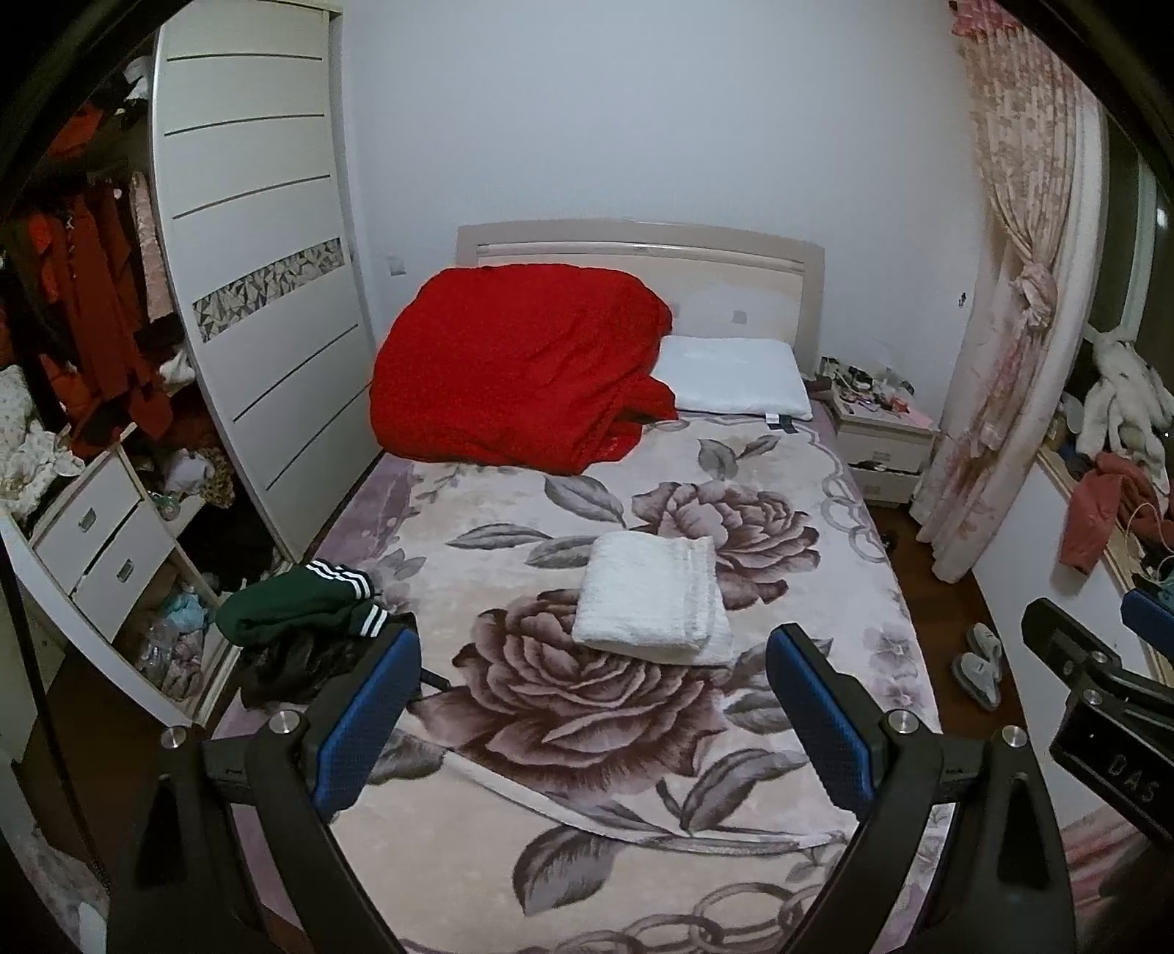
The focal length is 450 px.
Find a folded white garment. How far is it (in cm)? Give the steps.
Position in the image: (650, 599)
Opposite edges: (579, 591), (723, 603)
Apparent span = √((723 - 579)² + (603 - 591)²) = 144 px
Actual span ≈ 22.1 cm
Depth = focal length × actual span / apparent span = 450 × 22.1 / 144 = 69.1 cm
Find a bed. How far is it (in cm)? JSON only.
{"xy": [761, 801], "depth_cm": 45.3}
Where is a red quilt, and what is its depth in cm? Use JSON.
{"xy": [514, 364], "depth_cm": 102.6}
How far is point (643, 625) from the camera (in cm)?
60.9
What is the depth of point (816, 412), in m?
1.224
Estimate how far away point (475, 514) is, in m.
0.921
